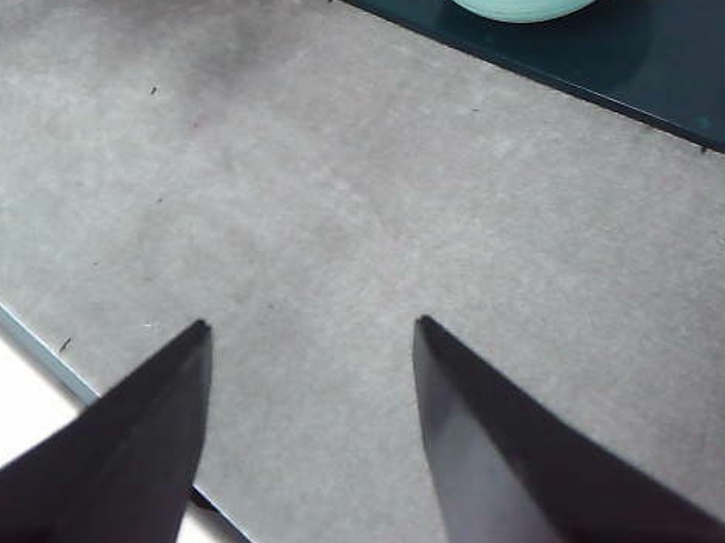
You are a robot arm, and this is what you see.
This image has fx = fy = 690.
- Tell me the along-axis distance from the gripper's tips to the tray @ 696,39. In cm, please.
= 22.6
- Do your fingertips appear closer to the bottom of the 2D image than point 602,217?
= yes
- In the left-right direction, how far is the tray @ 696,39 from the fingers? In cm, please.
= 18.2 to the right
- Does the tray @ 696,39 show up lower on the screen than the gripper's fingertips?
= no
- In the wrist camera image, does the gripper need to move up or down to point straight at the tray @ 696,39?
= up
